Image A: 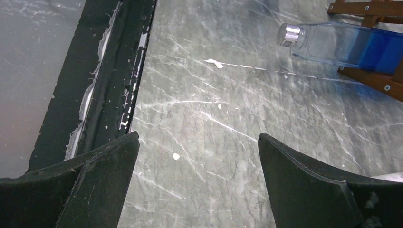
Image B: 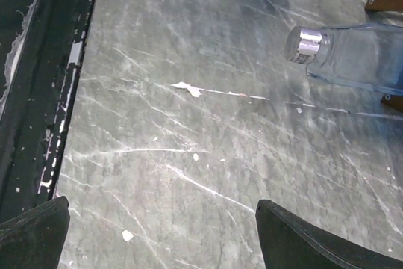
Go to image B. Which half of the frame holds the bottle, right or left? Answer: right
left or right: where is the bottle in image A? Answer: right
